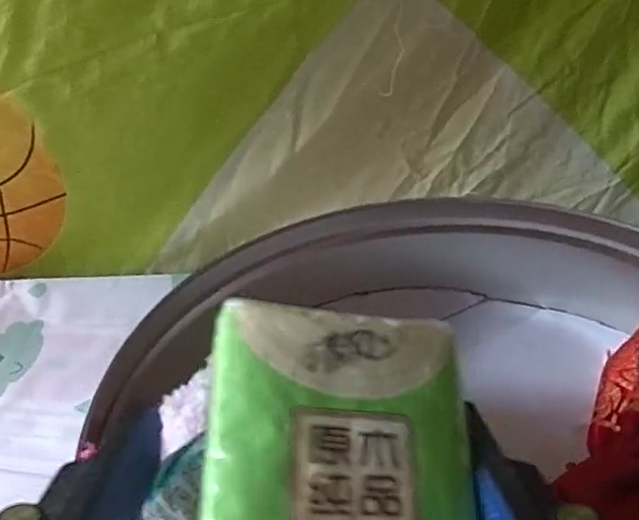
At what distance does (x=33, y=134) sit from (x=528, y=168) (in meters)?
0.286

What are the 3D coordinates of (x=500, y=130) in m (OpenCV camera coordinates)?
(0.106, -0.076, 0.297)

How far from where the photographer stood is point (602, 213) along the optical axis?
31.8 cm

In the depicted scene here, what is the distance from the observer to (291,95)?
0.894 ft

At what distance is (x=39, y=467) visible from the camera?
0.662 ft

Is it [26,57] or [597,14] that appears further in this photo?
[597,14]

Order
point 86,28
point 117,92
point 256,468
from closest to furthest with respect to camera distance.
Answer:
point 256,468 < point 86,28 < point 117,92

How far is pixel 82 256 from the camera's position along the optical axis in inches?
12.64

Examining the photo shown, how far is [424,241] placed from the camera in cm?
26.5

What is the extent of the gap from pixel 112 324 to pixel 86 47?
0.505 feet

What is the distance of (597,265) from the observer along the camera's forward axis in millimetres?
247

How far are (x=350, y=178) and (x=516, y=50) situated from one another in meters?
0.122

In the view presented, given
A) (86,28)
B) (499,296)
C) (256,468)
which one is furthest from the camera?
(499,296)

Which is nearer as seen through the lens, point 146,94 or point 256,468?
point 256,468

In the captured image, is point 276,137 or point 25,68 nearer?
point 25,68

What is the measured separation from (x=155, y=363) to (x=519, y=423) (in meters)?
0.150

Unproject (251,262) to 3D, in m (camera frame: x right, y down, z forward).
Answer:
(-0.029, 0.001, 0.227)

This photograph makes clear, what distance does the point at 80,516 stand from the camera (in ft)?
0.241

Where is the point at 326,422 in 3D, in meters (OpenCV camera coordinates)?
(0.001, 0.028, 0.091)

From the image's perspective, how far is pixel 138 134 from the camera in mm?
270

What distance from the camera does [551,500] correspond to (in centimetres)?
8.1

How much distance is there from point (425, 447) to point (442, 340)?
24 mm

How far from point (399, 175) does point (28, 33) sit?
21.9cm
